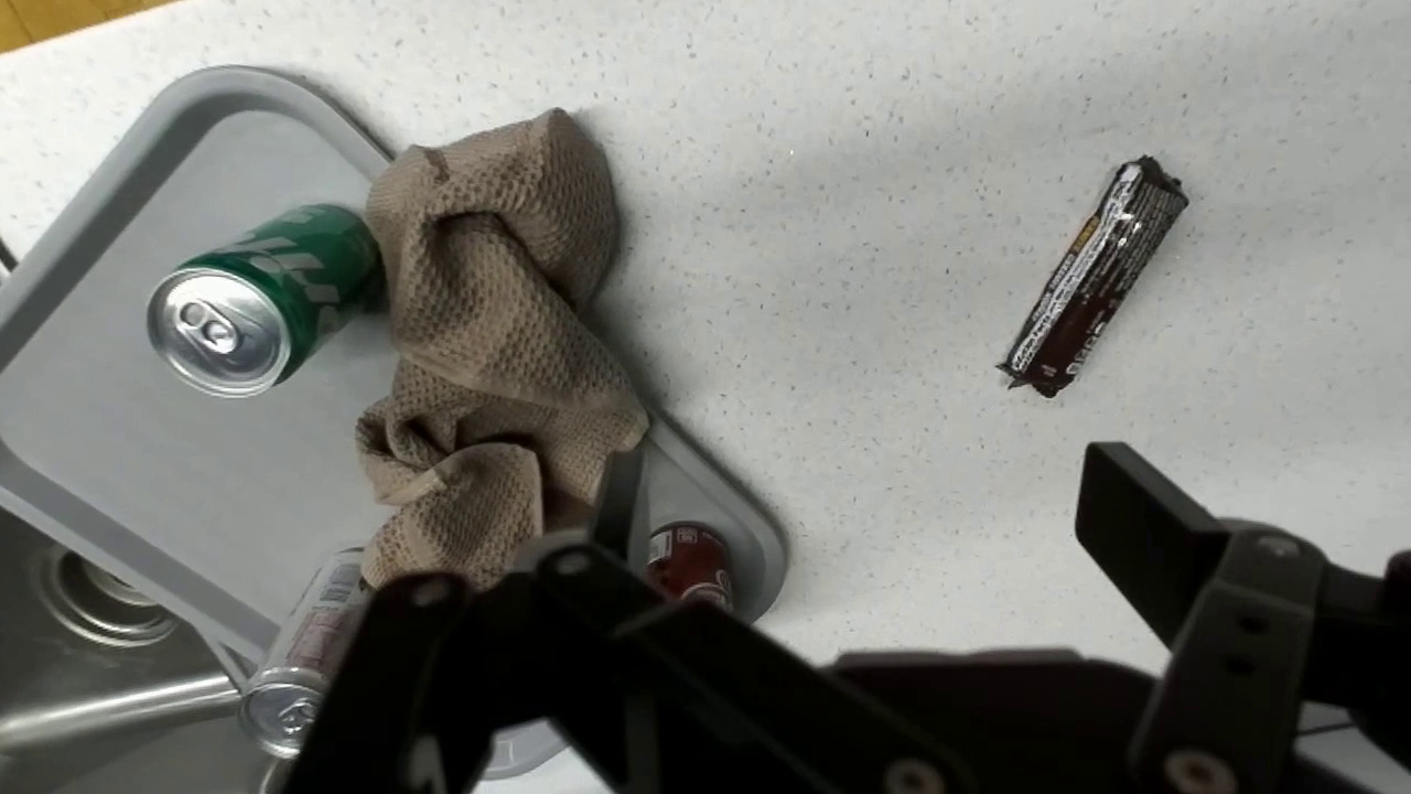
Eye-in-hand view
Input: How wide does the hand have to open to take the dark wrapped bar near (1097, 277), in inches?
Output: It's about 1.4 in across.
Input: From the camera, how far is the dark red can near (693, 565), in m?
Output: Approximately 0.448 m.
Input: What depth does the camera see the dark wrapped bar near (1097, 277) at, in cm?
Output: That's 39.5 cm.
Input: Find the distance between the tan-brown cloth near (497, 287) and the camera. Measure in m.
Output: 0.356 m, roughly.
